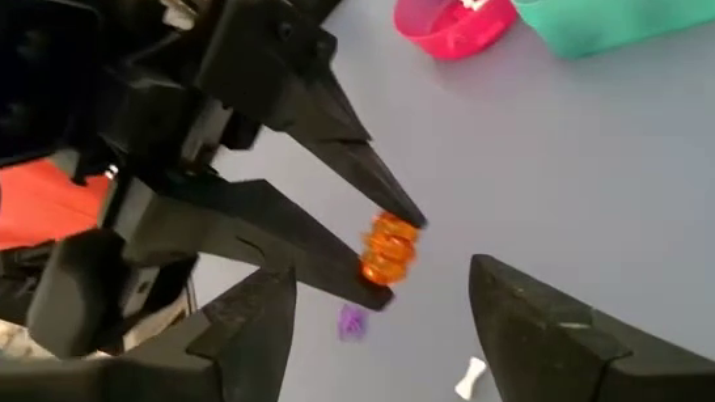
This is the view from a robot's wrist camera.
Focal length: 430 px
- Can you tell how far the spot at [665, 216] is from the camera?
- approximately 0.236m
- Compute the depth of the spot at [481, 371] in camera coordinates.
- approximately 0.263m
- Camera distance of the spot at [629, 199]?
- approximately 0.251m
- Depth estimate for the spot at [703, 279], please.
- approximately 0.214m
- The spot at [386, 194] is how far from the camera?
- approximately 0.123m
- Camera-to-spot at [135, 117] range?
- approximately 0.120m
